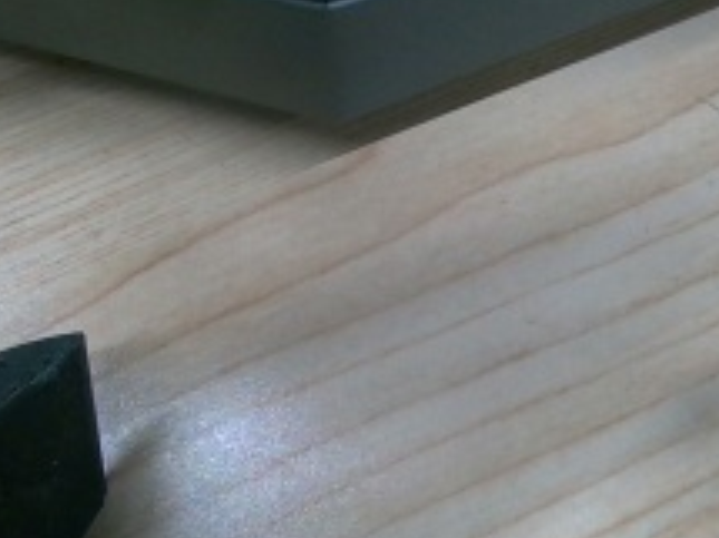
<question>What depth would a depth sensor at the camera report for point (292, 432)? No need to be exact. Reply in plain English.</question>
<answer>The camera sees point (292, 432) at a depth of 110 mm.</answer>
<question>Please report the distance between the lens and point (526, 195). No need to be exact. Reply in plain English.</question>
<answer>The depth of point (526, 195) is 131 mm.</answer>
<question>What is the distance between point (162, 369) and point (202, 118), measured point to point? No need to be exact. Reply in plain English.</question>
<answer>The 3D distance between point (162, 369) and point (202, 118) comes to 51 mm.</answer>
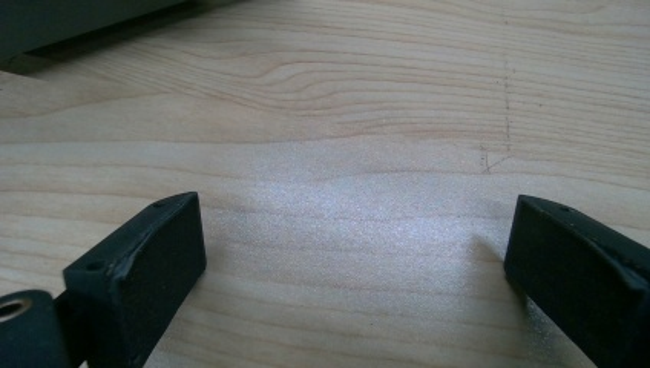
<question>What depth would a depth sensor at the camera report for point (521, 178)? No need to be exact. Reply in plain English.</question>
<answer>The camera sees point (521, 178) at a depth of 128 mm.</answer>
<question>Please report the distance between the lens and point (287, 126). No need to be exact. Reply in plain English.</question>
<answer>The depth of point (287, 126) is 141 mm.</answer>
<question>What is the distance between point (242, 321) and point (627, 308), measured point to point? No need to be exact. Reply in plain English.</question>
<answer>The 3D distance between point (242, 321) and point (627, 308) comes to 99 mm.</answer>
